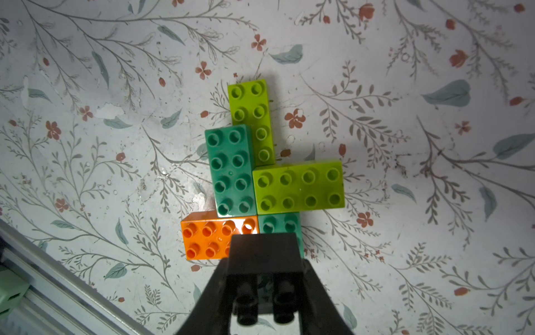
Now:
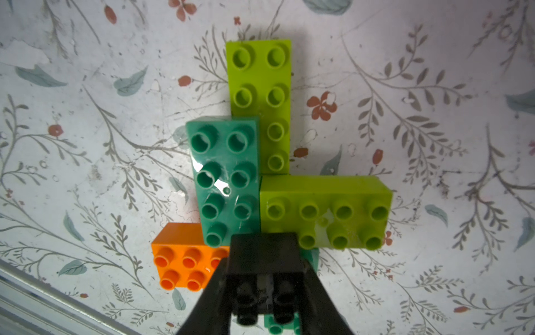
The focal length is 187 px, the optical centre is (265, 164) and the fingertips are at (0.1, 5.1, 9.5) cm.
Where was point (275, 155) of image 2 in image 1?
[263, 150]
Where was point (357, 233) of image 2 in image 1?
[321, 196]
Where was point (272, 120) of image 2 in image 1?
[258, 126]
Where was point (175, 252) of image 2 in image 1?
[197, 226]
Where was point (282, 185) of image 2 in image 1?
[267, 167]
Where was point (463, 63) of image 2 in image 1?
[384, 78]
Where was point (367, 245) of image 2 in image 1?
[331, 201]
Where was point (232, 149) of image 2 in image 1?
[232, 141]
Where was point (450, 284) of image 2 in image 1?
[440, 262]
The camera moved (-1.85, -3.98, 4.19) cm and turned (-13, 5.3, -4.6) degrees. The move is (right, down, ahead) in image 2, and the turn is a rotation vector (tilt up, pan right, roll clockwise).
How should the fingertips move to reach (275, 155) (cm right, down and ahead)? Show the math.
Same point in image 1: (263, 150)
Lens distortion: small
Without the rotation = (263, 150) rotated by (13, -5.3, 4.6) degrees = (248, 105)
Disparity in y = 105 - 155 = -50 px
Pixels from centre = 105 - 164 = -59 px
Depth = (focal length * move down - pixels from centre * move ahead) / disparity = (187 * (-3.98) - (-59) * 4.19) / (-50) = (-744.26 - (-247.21)) / (-50) = -497.05 / (-50) = 9.9 cm
Right of the camera = (x - centre x) * depth / focal length = (275 - 265) * 9.9 / 187 = 0.5 cm
Down from the camera = (y - centre y) * depth / focal length = (155 - 164) * 9.9 / 187 = -0.5 cm
From the fingertips = (right, down, depth) - fingertips = (0.5, -0.5, 9.9) - (0.1, 5.1, 9.5) = (0.4, -5.6, 0.4) cm
Is that point where the fingertips would close? no
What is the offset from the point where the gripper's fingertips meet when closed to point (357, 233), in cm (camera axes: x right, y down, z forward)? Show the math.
Same point in image 1: (321, 196)
Lens distortion: small
Without the rotation = (321, 196) rotated by (13, -5.3, 4.6) degrees = (301, 157)
Disparity in y = 157 - 233 = -76 px
Pixels from centre = 157 - 164 = -7 px
Depth = (focal length * move down - pixels from centre * move ahead) / disparity = (187 * (-3.98) - (-7) * 4.19) / (-76) = (-744.26 - (-29.33)) / (-76) = -714.93 / (-76) = 9.4 cm
Right of the camera ~ 4.7 cm
Down from the camera ~ 3.3 cm
From the fingertips = (right, down, depth) - fingertips = (4.7, 3.3, 9.4) - (0.1, 5.1, 9.5) = (4.6, -1.8, -0.1) cm
Is that point where the fingertips would close? maybe
